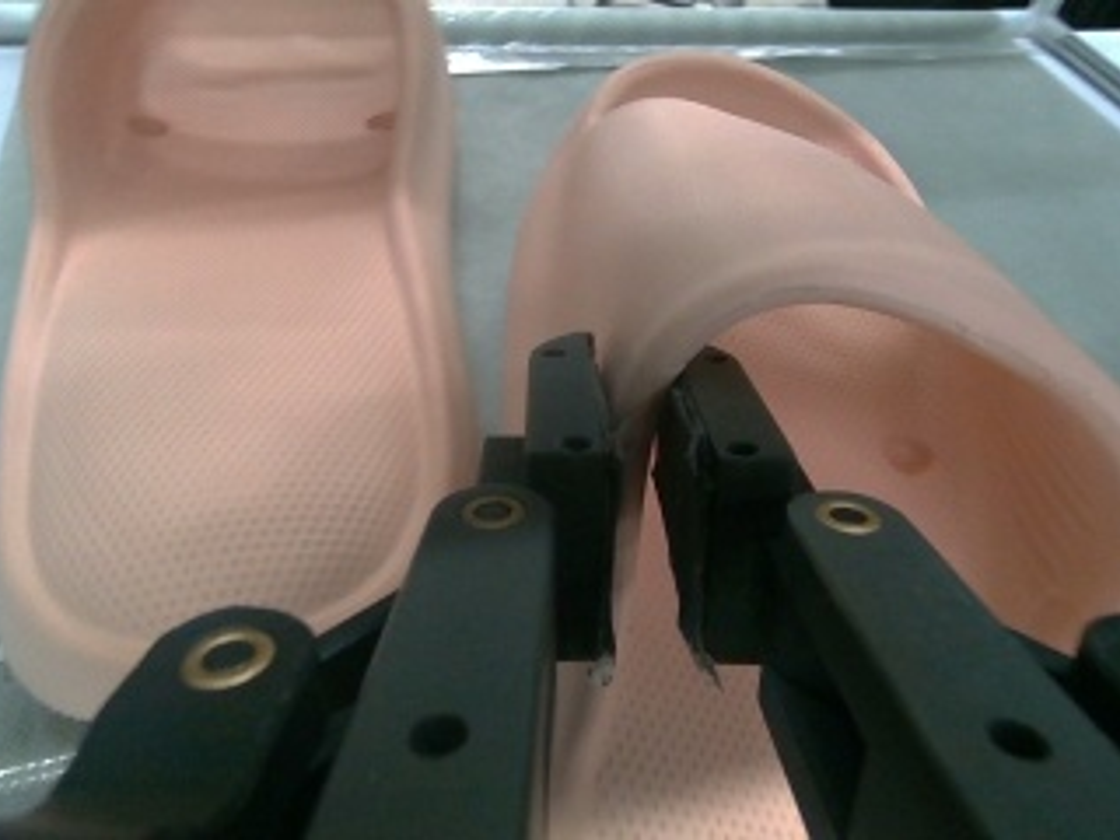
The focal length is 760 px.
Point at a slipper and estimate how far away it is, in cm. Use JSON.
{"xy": [239, 439], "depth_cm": 13.6}
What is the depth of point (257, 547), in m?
0.124
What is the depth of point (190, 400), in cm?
14.0
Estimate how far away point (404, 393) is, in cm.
15.2
